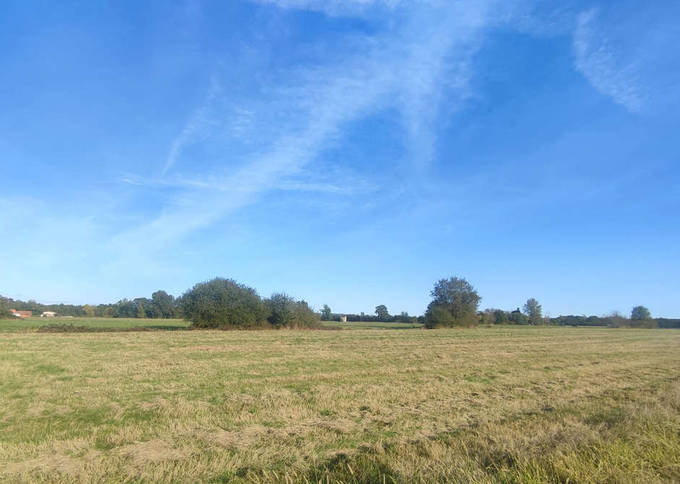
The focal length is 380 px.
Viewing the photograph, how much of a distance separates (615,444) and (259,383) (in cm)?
1113

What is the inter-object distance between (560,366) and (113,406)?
1901 cm

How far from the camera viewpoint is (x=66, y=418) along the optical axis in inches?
358

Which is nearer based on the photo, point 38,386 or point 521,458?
point 521,458

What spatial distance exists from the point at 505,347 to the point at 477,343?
415 centimetres

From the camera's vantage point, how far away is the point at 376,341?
34.7 m

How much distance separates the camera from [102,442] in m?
7.35

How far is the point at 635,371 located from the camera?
1716cm

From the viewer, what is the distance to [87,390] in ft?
39.7

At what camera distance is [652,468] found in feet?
14.2

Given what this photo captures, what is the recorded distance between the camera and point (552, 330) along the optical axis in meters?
70.1

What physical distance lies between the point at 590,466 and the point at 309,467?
3.83 metres

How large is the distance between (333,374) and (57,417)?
9198mm

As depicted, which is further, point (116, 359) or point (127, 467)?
point (116, 359)

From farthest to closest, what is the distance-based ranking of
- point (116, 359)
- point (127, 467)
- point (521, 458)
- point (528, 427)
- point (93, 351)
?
point (93, 351) > point (116, 359) > point (528, 427) > point (127, 467) > point (521, 458)

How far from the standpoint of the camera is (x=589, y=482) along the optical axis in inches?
150

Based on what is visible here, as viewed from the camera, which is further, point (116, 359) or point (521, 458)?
point (116, 359)

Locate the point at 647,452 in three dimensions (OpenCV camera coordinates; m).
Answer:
(3.98, 2.74, 4.74)

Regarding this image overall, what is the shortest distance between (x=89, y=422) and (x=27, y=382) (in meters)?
6.88

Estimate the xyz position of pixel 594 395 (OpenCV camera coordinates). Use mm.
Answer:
(8158, 4938, 11805)

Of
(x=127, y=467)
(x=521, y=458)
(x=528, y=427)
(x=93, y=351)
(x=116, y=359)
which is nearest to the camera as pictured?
(x=521, y=458)

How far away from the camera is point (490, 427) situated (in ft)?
26.0

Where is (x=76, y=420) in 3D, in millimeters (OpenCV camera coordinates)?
(-5975, 4099, 8879)
